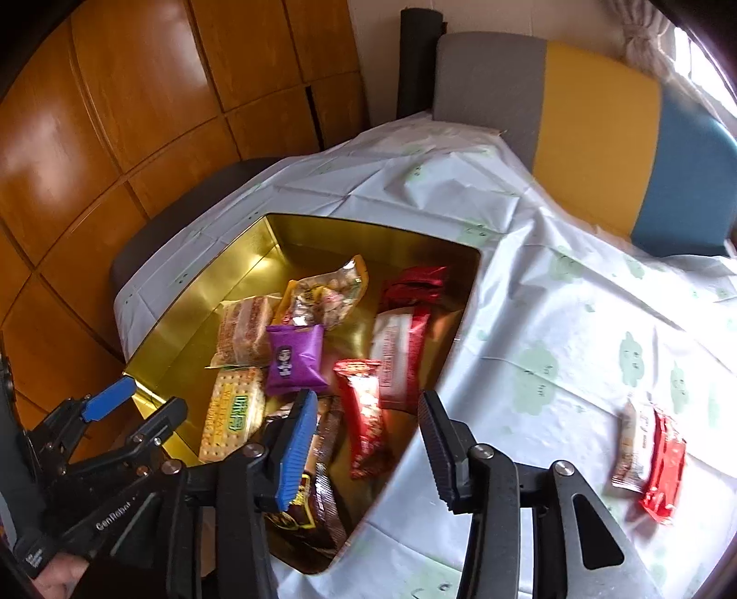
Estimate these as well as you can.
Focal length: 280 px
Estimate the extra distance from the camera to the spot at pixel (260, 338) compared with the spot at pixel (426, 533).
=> Approx. 100 mm
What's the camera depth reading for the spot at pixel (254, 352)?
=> Approx. 245 mm
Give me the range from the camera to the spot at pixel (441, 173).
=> Approx. 411 mm
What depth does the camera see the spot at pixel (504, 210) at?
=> Approx. 343 mm
